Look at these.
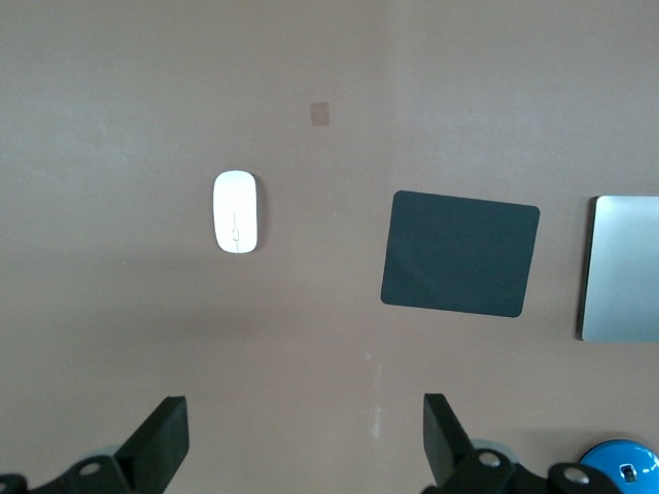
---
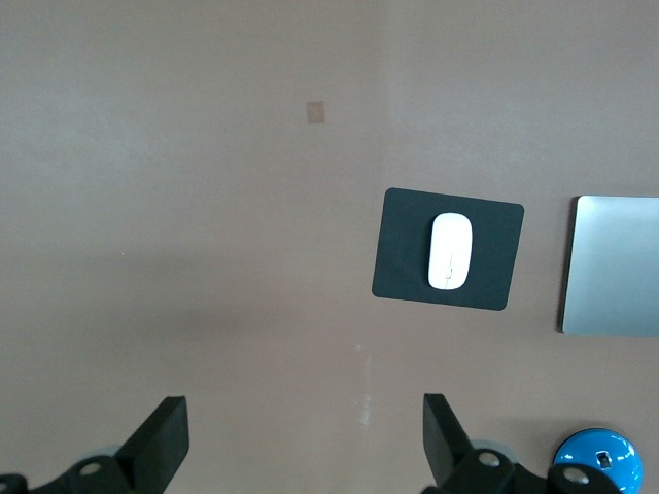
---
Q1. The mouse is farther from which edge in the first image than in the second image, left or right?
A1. right

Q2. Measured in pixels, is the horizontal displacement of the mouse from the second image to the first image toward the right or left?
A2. left

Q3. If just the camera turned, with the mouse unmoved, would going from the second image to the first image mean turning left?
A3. no

